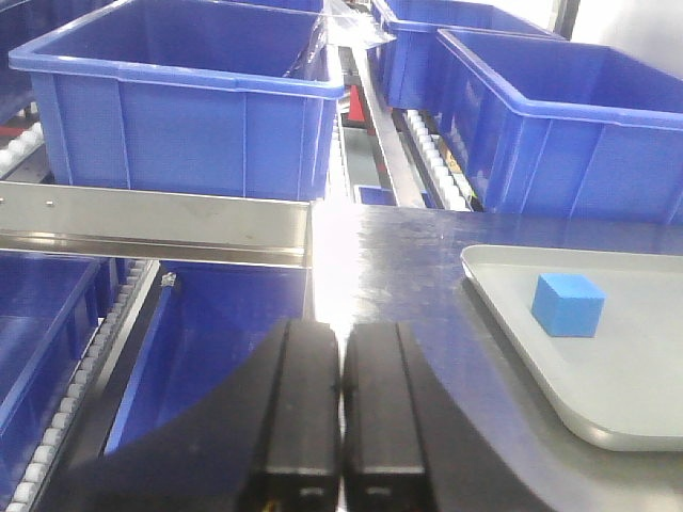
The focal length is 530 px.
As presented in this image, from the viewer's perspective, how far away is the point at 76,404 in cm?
105.0

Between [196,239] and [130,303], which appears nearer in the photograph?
[196,239]

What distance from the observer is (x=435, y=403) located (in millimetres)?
91

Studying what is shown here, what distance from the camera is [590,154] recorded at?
0.62 meters

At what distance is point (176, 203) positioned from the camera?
0.62 metres

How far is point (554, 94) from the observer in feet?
3.23

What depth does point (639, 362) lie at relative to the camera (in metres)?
0.38

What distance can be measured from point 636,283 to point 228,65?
72.6cm

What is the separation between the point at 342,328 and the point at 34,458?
0.83m

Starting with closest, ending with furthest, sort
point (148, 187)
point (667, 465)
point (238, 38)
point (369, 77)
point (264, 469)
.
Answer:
point (264, 469), point (667, 465), point (148, 187), point (238, 38), point (369, 77)

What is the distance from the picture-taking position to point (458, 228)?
1.910 feet

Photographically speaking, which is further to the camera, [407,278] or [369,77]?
[369,77]

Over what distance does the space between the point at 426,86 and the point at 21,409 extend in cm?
89.2

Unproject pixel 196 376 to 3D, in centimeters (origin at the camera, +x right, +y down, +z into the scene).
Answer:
(-28.5, 29.9, 111.3)

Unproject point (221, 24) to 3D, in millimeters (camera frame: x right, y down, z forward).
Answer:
(-191, -361, 911)

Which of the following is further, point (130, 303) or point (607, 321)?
point (130, 303)

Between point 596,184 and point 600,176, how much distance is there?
10 mm

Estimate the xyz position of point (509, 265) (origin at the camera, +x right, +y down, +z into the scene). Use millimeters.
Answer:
(168, 30, 504)

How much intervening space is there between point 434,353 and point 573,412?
0.10m

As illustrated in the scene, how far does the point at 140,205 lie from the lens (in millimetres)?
624

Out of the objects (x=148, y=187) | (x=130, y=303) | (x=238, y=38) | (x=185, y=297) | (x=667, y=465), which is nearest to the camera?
(x=667, y=465)

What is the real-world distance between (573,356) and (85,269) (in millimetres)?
994

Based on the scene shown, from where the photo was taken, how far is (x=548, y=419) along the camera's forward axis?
32.2cm
